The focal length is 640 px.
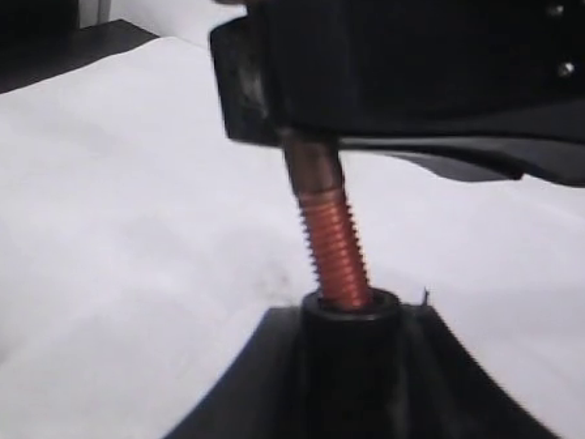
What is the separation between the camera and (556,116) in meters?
0.11

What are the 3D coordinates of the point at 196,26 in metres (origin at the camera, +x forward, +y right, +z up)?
(0.763, -0.113, 0.228)

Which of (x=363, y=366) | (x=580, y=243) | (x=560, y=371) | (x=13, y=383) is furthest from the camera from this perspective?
(x=580, y=243)

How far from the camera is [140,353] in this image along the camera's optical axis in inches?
16.13

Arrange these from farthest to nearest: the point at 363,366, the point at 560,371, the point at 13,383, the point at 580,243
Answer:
the point at 580,243
the point at 560,371
the point at 13,383
the point at 363,366

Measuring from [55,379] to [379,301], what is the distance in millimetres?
319

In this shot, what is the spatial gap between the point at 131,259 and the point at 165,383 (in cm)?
10.9

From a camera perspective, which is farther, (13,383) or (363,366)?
(13,383)

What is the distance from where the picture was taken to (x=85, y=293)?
43.8cm

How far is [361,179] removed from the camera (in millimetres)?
629

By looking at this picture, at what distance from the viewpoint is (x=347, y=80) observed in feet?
0.33

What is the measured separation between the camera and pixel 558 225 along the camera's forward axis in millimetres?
654

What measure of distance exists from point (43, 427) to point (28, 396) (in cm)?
2.2

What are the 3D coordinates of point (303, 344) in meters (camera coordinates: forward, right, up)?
(0.108, 0.002, -0.020)

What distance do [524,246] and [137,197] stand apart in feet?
1.17

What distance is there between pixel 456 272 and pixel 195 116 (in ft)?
0.98

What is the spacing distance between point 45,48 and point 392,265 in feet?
1.43

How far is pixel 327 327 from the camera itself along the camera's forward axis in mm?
103

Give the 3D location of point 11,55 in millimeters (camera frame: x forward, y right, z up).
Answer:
(665, -280, 165)

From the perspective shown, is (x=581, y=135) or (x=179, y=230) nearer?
(x=581, y=135)

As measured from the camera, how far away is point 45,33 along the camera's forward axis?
0.73 m

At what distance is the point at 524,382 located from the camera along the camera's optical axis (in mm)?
465

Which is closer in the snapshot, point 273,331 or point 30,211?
point 273,331
